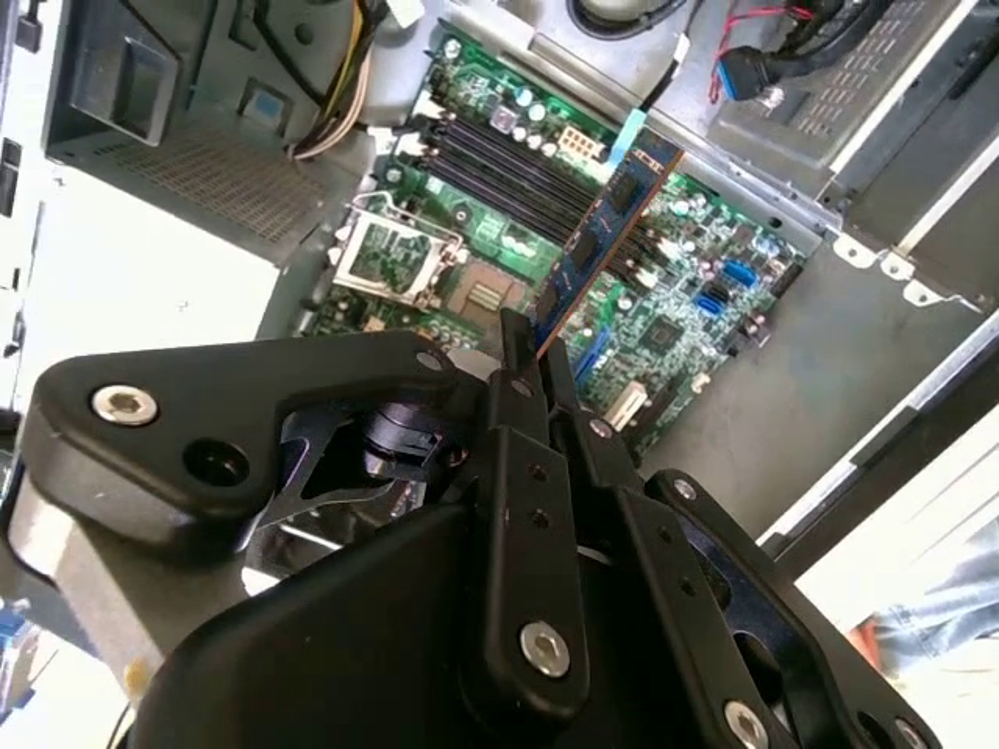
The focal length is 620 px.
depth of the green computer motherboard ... 35.4 centimeters
